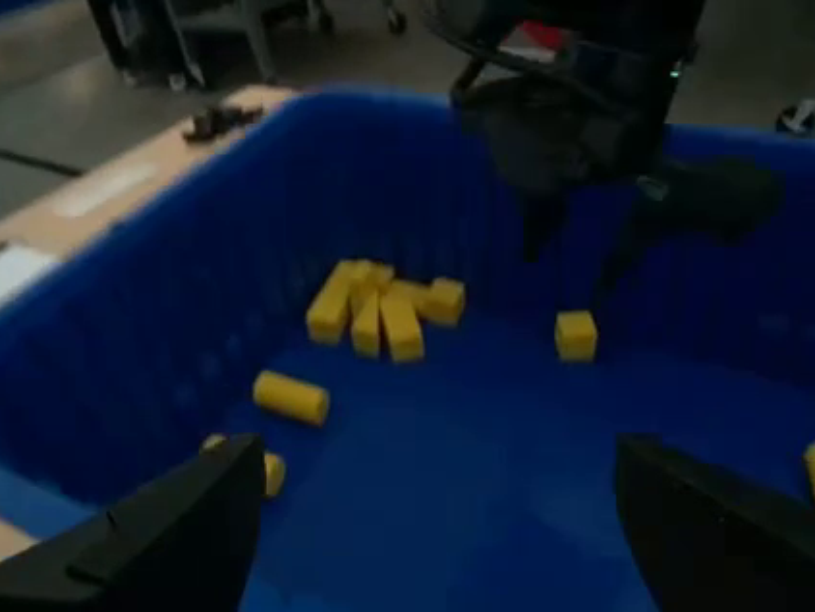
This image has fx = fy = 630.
(1) The yellow plastic cylinder block at (296, 398), left or right of the fingertips, and how much? Answer in a sentence.
Solution: The left/right gap between the gripper fingers and the yellow plastic cylinder block at (296, 398) measures 89 mm to the left.
(2) How far ahead of your fingertips is the yellow plastic cylinder block at (296, 398), counting only the way the gripper faces? Answer in a sentence.
Solution: Ignoring sideways offset, the yellow plastic cylinder block at (296, 398) is ahead of the fingertips along the gripper's pointing direction by 384 mm.
